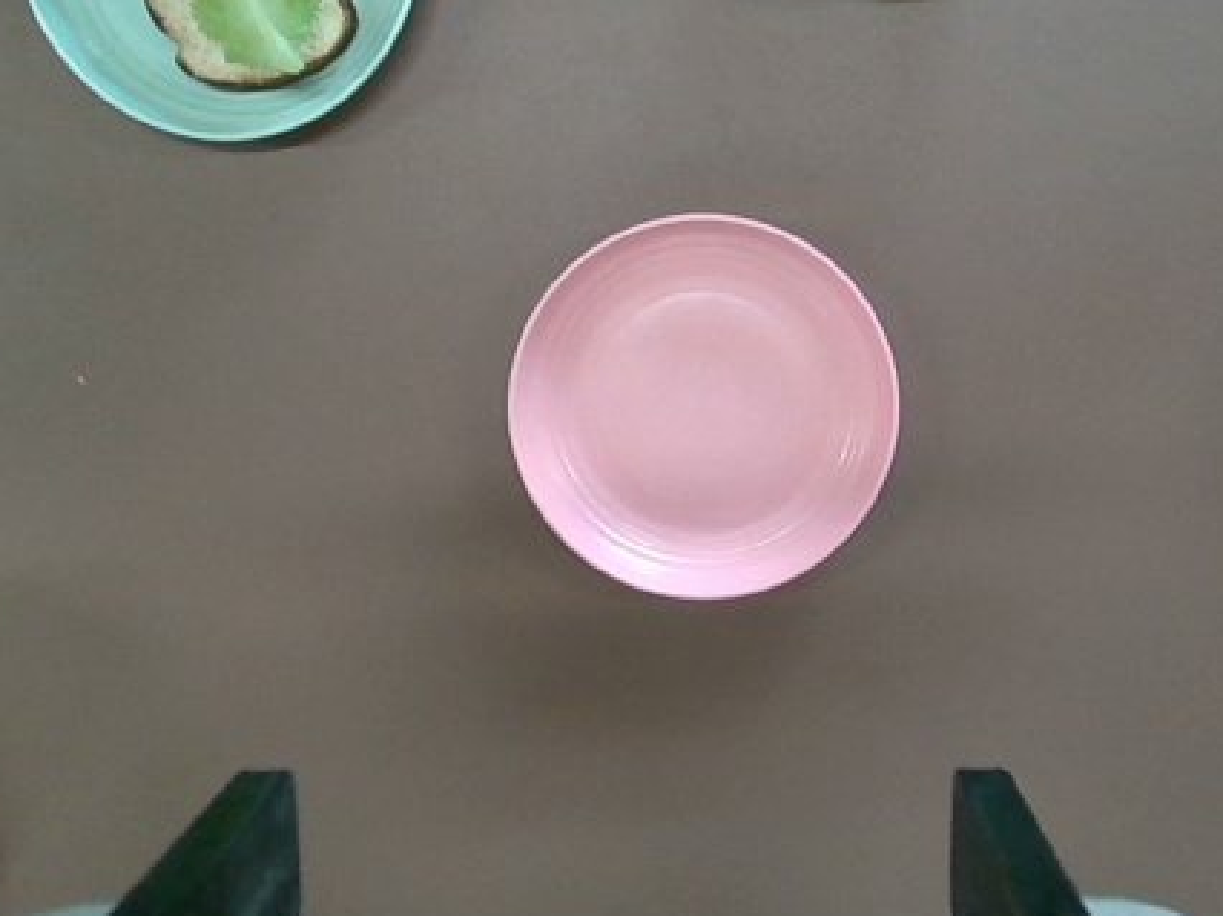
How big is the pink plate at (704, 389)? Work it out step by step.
Physical size ~ 19.6 cm
Edges: (509, 407), (897, 407)
Size in the image = 897 - 509 = 388 px
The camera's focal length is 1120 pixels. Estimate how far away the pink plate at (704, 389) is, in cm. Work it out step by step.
Distance from the camera = focal length * physical size / size in the image = 1120 * 19.6 / 388 = 56.6 cm
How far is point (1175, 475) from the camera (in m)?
0.588
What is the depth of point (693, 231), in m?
0.558
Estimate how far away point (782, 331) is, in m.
0.576
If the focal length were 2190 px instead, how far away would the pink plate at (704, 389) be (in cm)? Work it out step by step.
Distance from the camera = focal length * physical size / size in the image = 2190 * 19.6 / 388 = 110.6 cm
